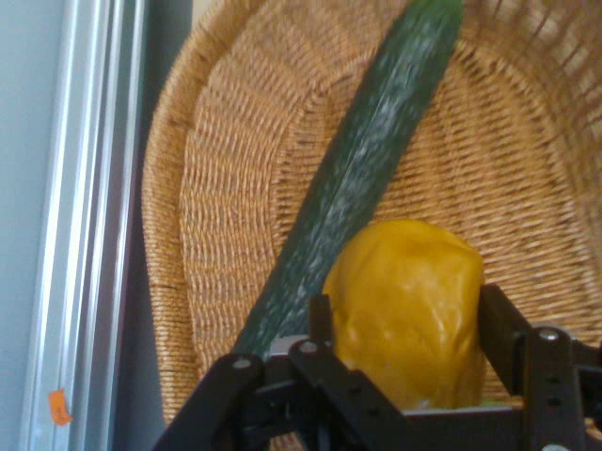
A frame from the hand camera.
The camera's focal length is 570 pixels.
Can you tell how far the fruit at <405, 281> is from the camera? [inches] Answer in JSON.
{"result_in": 6.8}
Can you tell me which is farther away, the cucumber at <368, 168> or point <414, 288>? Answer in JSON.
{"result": "cucumber at <368, 168>"}
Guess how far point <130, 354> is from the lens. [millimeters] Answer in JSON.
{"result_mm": 499}
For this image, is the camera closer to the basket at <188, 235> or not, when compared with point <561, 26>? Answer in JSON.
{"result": false}
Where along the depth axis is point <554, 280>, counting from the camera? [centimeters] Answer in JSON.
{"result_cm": 28.5}
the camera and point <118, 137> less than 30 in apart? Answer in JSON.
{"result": true}
